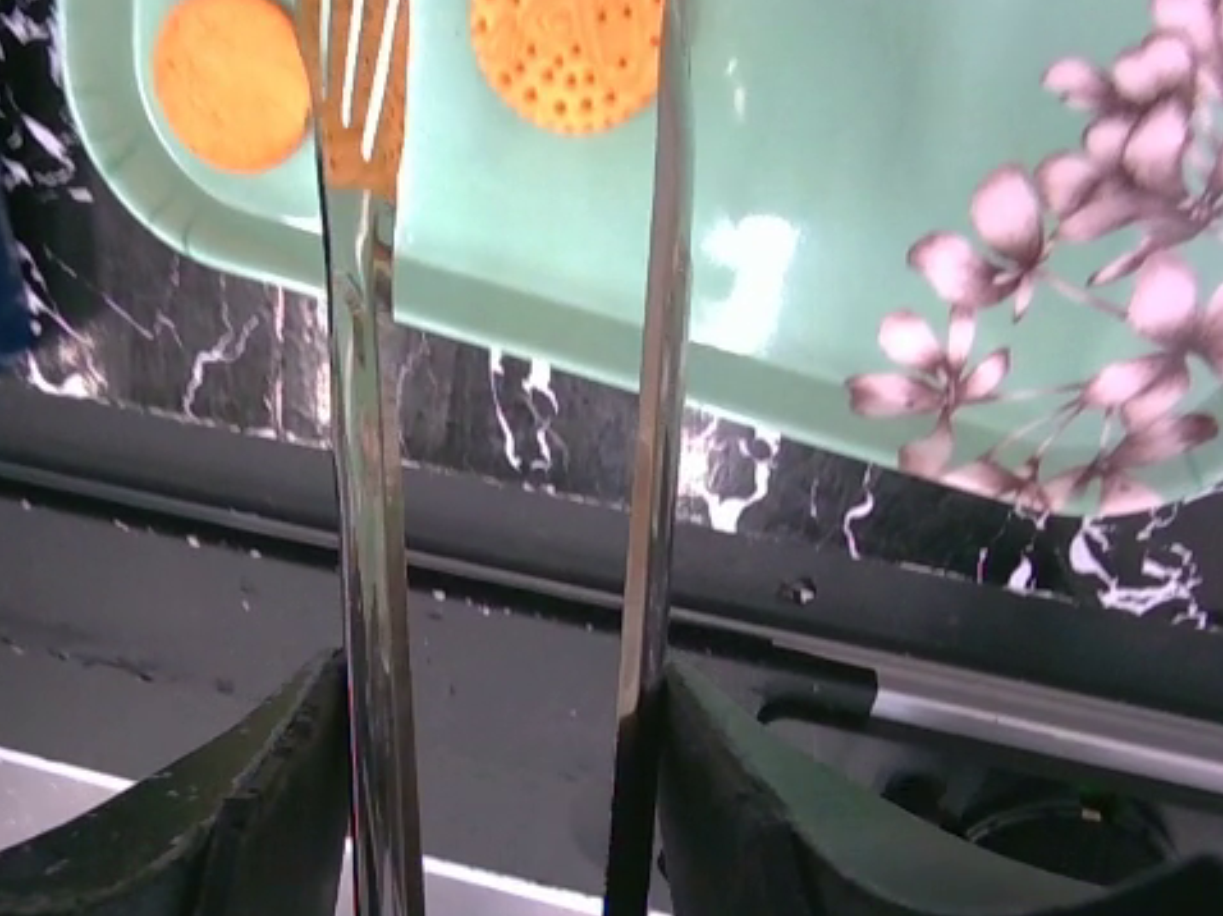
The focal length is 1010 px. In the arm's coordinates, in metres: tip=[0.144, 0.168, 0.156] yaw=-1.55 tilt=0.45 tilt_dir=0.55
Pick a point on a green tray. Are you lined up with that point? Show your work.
Green tray: at (1009, 185)
Going straight down, the gripper lands at: (627, 396)
Offset right in the picture ≈ 0.084 m
Offset up in the picture ≈ 0.052 m
Picture right, in the arm's axes = (cos(yaw), sin(yaw)) = (cos(-1.55), sin(-1.55)) = (0.021, -1.000)
Picture up, in the arm's axes = (-sin(yaw), cos(yaw)) = (1.000, 0.021)
Move = offset right × picture right + offset up × picture up = 0.084 × (0.021, -1.000) + 0.052 × (1.000, 0.021) = (0.054, -0.083) m
Goal = tip + move = (0.144, 0.168) + (0.054, -0.083) = (0.198, 0.085) m
Length of the move = √(0.054² + (-0.083)²) = 0.099 m
Lined up (within 0.02 m)? 0.099 ≥ 0.02, so no
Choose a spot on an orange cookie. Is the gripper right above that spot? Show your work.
Orange cookie: at (231, 78)
Going straight down, the gripper lands at: (627, 396)
Offset right in the picture ≈ -0.100 m
Offset up in the picture ≈ 0.075 m
Picture right, in the arm's axes = (cos(yaw), sin(yaw)) = (cos(-1.55), sin(-1.55)) = (0.021, -1.000)
Picture up, in the arm's axes = (-sin(yaw), cos(yaw)) = (1.000, 0.021)
Move = offset right × picture right + offset up × picture up = -0.100 × (0.021, -1.000) + 0.075 × (1.000, 0.021) = (0.073, 0.102) m
Goal = tip + move = (0.144, 0.168) + (0.073, 0.102) = (0.217, 0.270) m
Length of the move = √(0.073² + 0.102²) = 0.125 m
Lined up (within 0.02 m)? 0.125 ≥ 0.02, so no
